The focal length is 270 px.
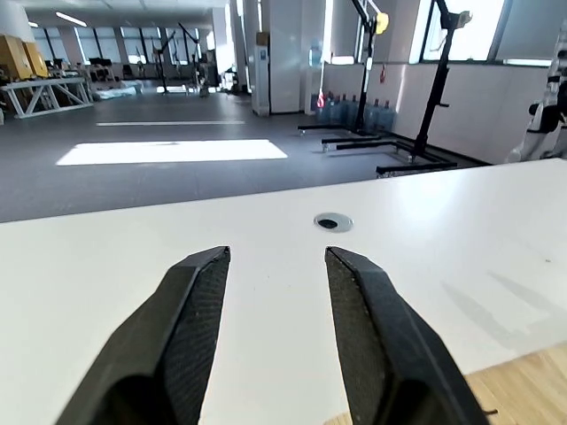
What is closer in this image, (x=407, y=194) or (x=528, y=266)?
(x=528, y=266)

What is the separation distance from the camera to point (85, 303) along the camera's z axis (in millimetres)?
258

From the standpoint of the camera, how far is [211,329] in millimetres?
77

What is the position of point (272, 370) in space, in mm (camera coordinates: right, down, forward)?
(-8, 105, 203)

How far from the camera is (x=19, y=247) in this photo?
33.4cm

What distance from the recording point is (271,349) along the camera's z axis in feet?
0.716

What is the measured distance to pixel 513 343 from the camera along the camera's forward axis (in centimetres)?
22.5

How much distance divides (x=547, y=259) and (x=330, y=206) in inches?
10.95

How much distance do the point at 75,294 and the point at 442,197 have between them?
544mm

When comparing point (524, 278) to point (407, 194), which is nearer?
point (524, 278)

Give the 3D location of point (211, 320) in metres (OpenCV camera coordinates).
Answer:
(-0.021, 0.025, 0.077)

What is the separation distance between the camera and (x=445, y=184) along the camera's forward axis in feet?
1.720

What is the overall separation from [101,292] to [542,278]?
0.469 m

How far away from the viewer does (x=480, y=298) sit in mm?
269

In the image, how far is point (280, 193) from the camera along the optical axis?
1.590 ft

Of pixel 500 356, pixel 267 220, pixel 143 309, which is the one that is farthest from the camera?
pixel 267 220

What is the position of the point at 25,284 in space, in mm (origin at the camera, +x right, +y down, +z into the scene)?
(-269, 55, 279)

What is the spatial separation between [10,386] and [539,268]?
0.512 meters

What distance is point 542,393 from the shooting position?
0.527 feet

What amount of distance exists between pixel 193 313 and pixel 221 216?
13.84 inches

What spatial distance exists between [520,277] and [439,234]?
0.100m

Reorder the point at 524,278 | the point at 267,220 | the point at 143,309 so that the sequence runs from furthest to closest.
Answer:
1. the point at 267,220
2. the point at 524,278
3. the point at 143,309

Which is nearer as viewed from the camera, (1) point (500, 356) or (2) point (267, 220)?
(1) point (500, 356)
